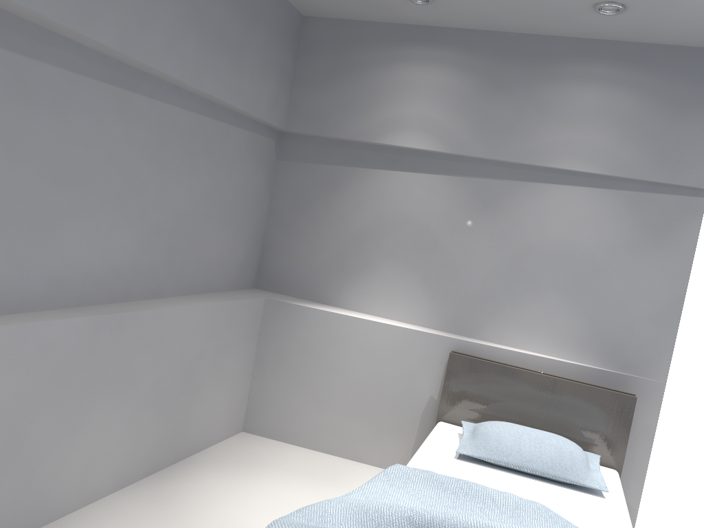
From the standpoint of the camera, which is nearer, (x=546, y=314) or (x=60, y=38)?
(x=60, y=38)

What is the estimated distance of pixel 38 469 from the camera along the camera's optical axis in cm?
249

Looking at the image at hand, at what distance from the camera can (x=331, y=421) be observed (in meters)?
3.87

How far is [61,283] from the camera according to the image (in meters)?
2.59

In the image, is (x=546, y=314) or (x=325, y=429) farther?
(x=325, y=429)

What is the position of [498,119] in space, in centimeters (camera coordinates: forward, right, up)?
(365, 87, 87)

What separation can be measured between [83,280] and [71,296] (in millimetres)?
90

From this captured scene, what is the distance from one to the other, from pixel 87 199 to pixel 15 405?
893 millimetres

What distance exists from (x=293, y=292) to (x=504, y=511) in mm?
2176

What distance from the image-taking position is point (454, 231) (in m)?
3.81

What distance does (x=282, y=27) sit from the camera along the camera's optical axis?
12.3ft

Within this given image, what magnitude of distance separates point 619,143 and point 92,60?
2756 mm

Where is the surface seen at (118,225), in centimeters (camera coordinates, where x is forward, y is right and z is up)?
(285, -109, 18)

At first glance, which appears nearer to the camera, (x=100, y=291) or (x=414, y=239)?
(x=100, y=291)

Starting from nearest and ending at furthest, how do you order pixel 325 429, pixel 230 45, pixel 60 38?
pixel 60 38
pixel 230 45
pixel 325 429

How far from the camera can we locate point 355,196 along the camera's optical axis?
4.02 meters

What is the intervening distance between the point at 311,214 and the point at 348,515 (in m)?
2.35

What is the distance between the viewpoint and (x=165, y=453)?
3264mm

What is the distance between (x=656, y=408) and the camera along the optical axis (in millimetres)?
3448

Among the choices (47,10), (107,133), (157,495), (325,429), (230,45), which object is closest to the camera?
(47,10)

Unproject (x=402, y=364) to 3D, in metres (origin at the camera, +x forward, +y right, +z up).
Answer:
(3.76, 0.31, -0.62)

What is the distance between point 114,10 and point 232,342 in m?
1.96

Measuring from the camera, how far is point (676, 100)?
3363 mm
